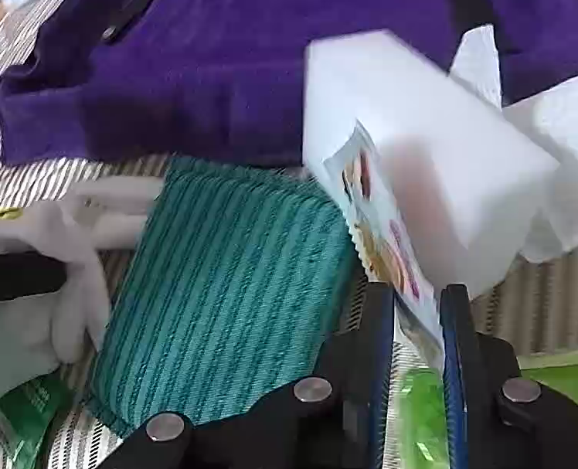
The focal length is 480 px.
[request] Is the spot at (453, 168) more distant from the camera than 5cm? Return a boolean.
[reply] True
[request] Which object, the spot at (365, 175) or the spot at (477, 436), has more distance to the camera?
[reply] The spot at (365, 175).
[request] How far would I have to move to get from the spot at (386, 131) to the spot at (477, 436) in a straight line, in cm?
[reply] 8.1cm.
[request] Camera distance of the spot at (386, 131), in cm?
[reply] 12.2cm.
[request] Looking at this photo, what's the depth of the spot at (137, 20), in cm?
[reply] 30.2cm.
